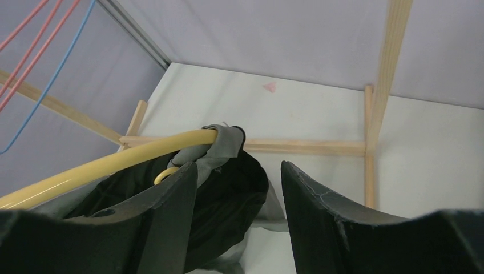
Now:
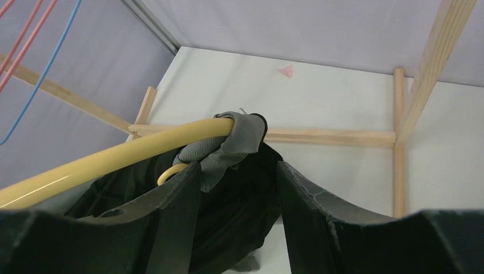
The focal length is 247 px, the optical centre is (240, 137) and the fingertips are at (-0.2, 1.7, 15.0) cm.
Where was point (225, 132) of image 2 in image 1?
[210, 141]
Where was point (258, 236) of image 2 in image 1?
[239, 231]
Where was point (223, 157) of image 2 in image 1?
[208, 161]
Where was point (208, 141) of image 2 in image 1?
[196, 148]
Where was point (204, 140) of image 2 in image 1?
[193, 147]
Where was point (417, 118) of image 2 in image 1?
[379, 129]
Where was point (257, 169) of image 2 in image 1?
[238, 173]
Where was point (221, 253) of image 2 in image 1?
[203, 243]
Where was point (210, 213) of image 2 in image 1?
[198, 209]
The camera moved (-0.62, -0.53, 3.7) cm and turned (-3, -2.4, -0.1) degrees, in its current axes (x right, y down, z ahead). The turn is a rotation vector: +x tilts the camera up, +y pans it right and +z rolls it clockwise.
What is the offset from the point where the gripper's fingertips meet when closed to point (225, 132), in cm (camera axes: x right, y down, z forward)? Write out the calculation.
Match in image 1: (210, 141)
Lens distortion: small
Without the rotation = (210, 141) rotated by (3, 2.4, 0.1) degrees = (220, 128)
Disparity in x = 220 - 225 = -5 px, too small to triangulate
Estimated depth ~ 14.4 cm
Right of the camera = (x - centre x) * depth / focal length = (225 - 240) * 14.4 / 247 = -0.9 cm
Down from the camera = (y - centre y) * depth / focal length = (132 - 137) * 14.4 / 247 = -0.3 cm
From the fingertips = (right, down, depth) - fingertips = (-0.9, -0.3, 14.4) - (-0.2, 1.7, 15.0) = (-0.7, -2.0, -0.6) cm
If I closed now, would that point be between the fingertips? maybe
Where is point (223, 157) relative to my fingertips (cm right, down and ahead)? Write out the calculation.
Match in image 1: (208, 161)
Lens distortion: small
Without the rotation = (208, 161) rotated by (3, 2.4, 0.1) degrees = (219, 148)
Disparity in y = 148 - 157 = -9 px, too small to triangulate
Estimated depth ~ 14.9 cm
Right of the camera = (x - centre x) * depth / focal length = (223 - 240) * 14.9 / 247 = -1.0 cm
Down from the camera = (y - centre y) * depth / focal length = (157 - 137) * 14.9 / 247 = 1.2 cm
From the fingertips = (right, down, depth) - fingertips = (-1.0, 1.2, 14.9) - (-0.2, 1.7, 15.0) = (-0.8, -0.5, -0.1) cm
If I closed now, would that point be between the fingertips? yes
